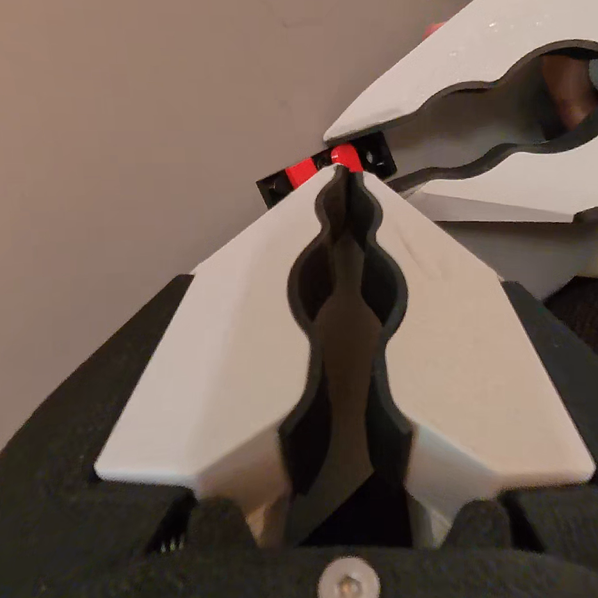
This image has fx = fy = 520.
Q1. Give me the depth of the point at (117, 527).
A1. That's 0.065 m.

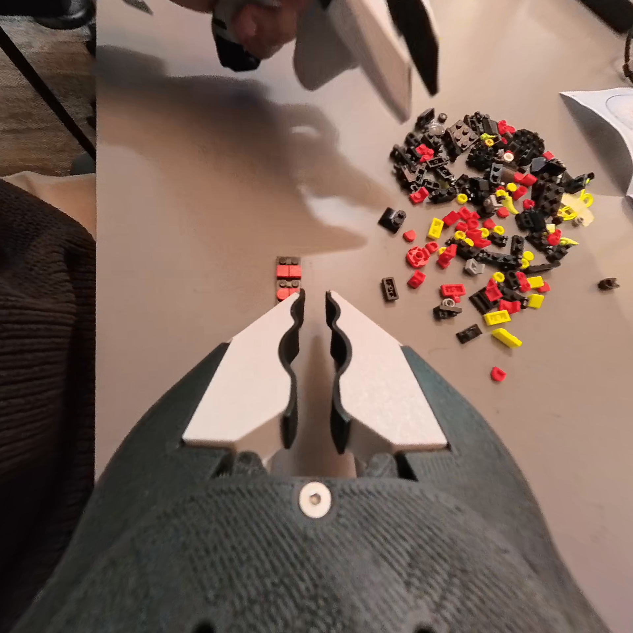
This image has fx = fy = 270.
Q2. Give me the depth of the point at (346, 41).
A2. That's 0.133 m.

